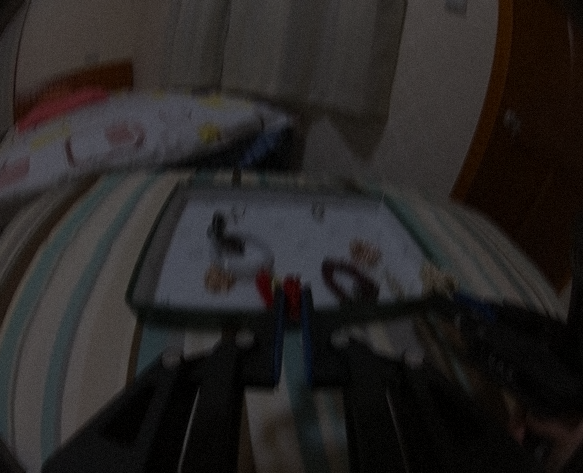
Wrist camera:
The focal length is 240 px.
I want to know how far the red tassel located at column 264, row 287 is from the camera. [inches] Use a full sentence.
From where the picture was taken, the red tassel located at column 264, row 287 is about 8.7 inches away.
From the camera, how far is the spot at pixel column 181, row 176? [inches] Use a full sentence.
In this image, the depth of the spot at pixel column 181, row 176 is roughly 16.4 inches.
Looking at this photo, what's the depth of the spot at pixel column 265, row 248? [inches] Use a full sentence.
The spot at pixel column 265, row 248 lies at roughly 10.8 inches from the camera.
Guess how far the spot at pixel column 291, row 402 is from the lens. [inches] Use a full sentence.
From the viewpoint of this photo, the spot at pixel column 291, row 402 is 5.8 inches away.
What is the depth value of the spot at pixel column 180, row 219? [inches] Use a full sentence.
Relative to the camera, the spot at pixel column 180, row 219 sits at a depth of 11.7 inches.
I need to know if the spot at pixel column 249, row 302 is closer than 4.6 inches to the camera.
no
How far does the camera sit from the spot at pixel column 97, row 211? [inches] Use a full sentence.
The image puts the spot at pixel column 97, row 211 at a depth of 11.1 inches.
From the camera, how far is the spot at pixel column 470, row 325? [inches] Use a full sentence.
The range from the camera to the spot at pixel column 470, row 325 is 4.3 inches.
